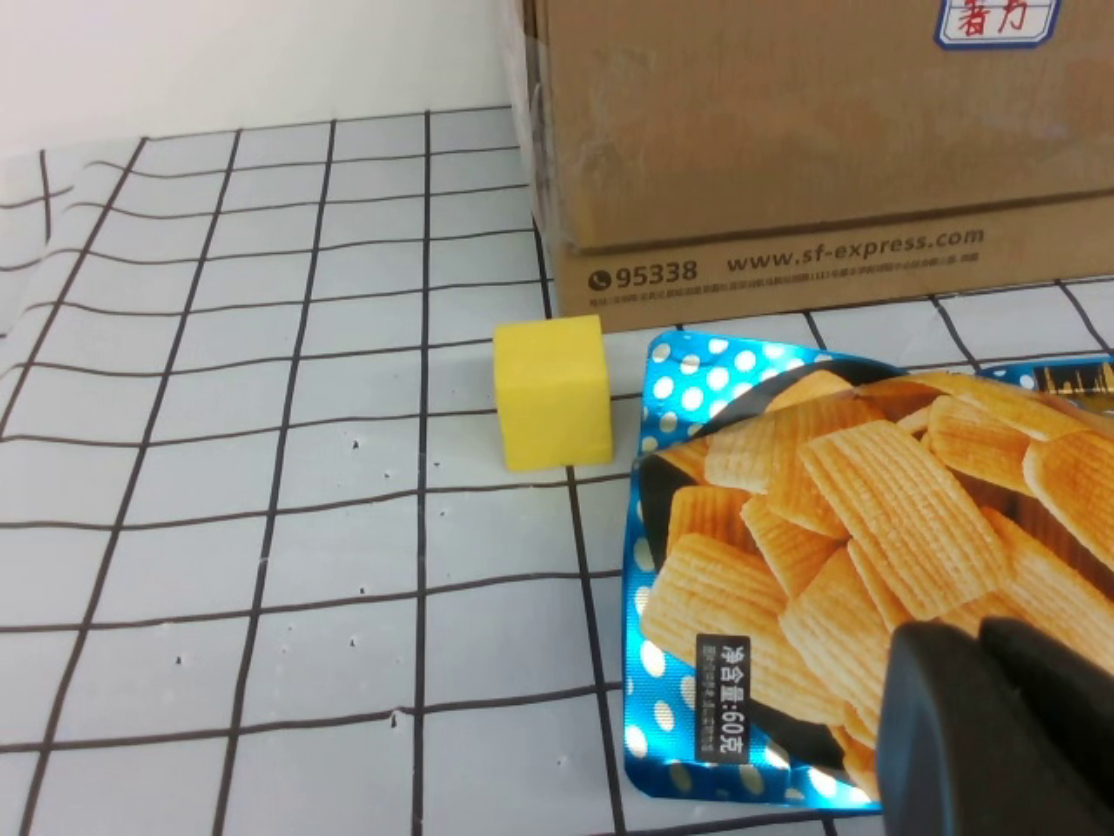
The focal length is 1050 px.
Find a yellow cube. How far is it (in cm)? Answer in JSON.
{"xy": [550, 364], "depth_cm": 33.1}
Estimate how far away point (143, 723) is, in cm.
28.2
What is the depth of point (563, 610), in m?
0.301
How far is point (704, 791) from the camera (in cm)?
22.3
